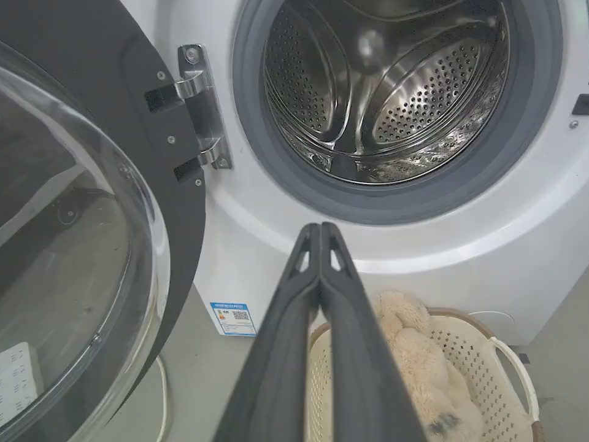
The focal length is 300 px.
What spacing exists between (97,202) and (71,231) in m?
0.04

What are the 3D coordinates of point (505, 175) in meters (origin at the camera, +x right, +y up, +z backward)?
(0.256, 0.056, -0.335)

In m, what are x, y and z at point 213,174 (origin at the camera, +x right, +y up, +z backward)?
(-0.104, 0.061, -0.398)

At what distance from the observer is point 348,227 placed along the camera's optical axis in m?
0.42

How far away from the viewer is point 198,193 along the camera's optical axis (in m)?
0.35

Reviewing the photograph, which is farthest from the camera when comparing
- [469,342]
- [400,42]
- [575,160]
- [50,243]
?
[400,42]

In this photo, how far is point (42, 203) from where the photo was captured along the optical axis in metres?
0.23

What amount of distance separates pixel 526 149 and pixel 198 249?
402 mm

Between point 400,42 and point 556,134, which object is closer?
point 556,134

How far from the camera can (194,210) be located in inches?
13.69

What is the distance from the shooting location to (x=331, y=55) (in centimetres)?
61.0

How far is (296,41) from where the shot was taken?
0.58 meters

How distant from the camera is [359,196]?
43.8 cm

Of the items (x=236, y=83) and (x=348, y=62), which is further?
(x=348, y=62)

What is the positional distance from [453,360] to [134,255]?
1.737ft

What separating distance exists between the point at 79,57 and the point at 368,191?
14.20 inches

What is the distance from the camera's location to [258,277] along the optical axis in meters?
0.49

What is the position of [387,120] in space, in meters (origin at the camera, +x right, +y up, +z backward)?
(0.214, 0.236, -0.674)

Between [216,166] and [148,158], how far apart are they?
0.11m

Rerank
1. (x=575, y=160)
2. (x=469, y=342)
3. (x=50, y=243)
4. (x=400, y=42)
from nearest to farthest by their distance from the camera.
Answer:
(x=50, y=243) → (x=575, y=160) → (x=469, y=342) → (x=400, y=42)

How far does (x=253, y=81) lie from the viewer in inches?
12.55

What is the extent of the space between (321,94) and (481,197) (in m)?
0.42

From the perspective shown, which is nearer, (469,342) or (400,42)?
(469,342)
